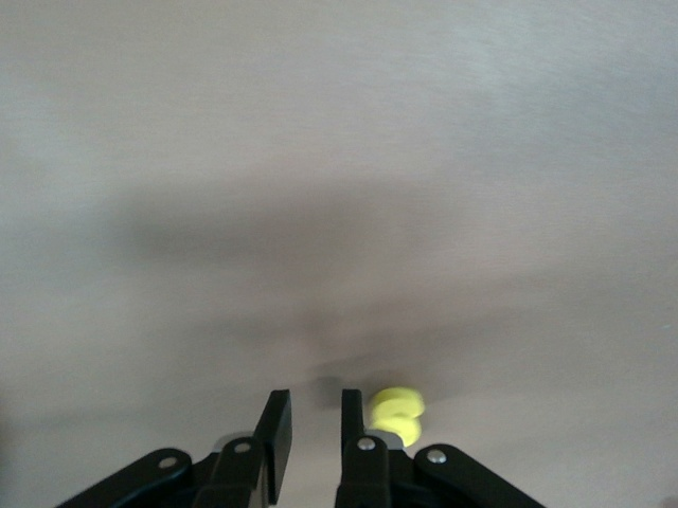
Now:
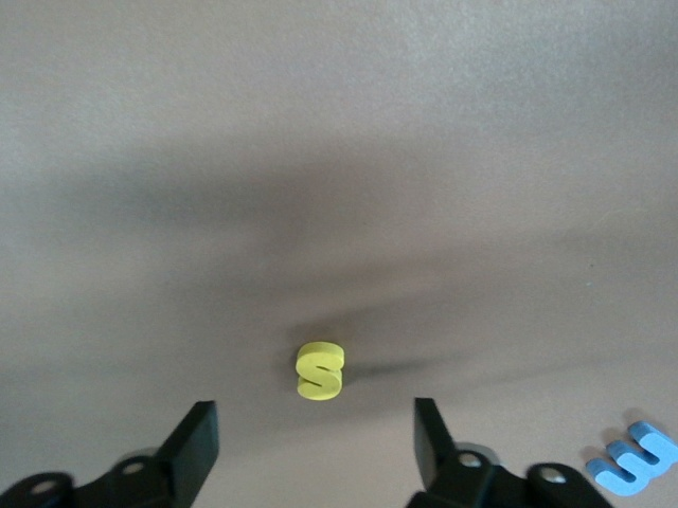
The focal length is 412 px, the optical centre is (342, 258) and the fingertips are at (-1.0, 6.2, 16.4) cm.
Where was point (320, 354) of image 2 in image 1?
[398, 401]
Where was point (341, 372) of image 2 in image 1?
[419, 419]
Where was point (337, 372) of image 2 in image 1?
[414, 419]
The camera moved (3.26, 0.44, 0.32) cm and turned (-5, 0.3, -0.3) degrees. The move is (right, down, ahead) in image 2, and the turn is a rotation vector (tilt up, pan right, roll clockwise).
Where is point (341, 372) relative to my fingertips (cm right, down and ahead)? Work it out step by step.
In image 1: (419, 419)
Lens distortion: small
With the camera's turn undone = (419, 419) rotated by (5, -0.3, 0.3) degrees = (414, 379)
Parallax in x = 414 - 341 = 73 px
Pixels from centre = 414 - 342 = 72 px
Depth = (focal length * move right - pixels from centre * move ahead) / parallax = (412 * 3.26 - 72 * 0.32) / 73 = (1343.12 - 23.04) / 73 = 1320.08 / 73 = 18.1 cm
Right of the camera = (x - centre x) * depth / focal length = (341 - 342) * 18.1 / 412 = 0.0 cm
Down from the camera = (y - centre y) * depth / focal length = (372 - 258) * 18.1 / 412 = 5.0 cm
From the fingertips = (right, down, depth) - fingertips = (0.0, 5.0, 18.1) - (-1.0, 6.2, 16.4) = (1.0, -1.2, 1.7) cm
Between the fingers? no
